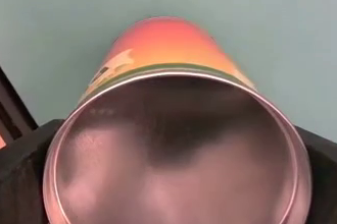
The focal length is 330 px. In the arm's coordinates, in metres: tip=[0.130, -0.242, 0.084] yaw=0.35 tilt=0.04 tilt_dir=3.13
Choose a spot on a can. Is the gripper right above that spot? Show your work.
Can: pixel (177, 149)
Spot straight below the gripper: (168, 134)
Offset right in the image ≈ 0.002 m
Offset up in the image ≈ 0.003 m
Image right, in the arm's axes = (cos(yaw), sin(yaw)) = (cos(0.35), sin(0.35)) = (0.939, 0.343)
Image up, in the arm's axes = (-sin(yaw), cos(yaw)) = (-0.343, 0.939)
Move = offset right × image right + offset up × image up = 0.002 × (0.939, 0.343) + 0.003 × (-0.343, 0.939) = (0.001, 0.004) m
Goal = tip + move = (0.130, -0.242) + (0.001, 0.004) = (0.131, -0.238) m
Distance to move = √(0.001² + 0.004²) = 0.004 m
Lined up (within 0.02 m)? 0.004 < 0.02, so yes
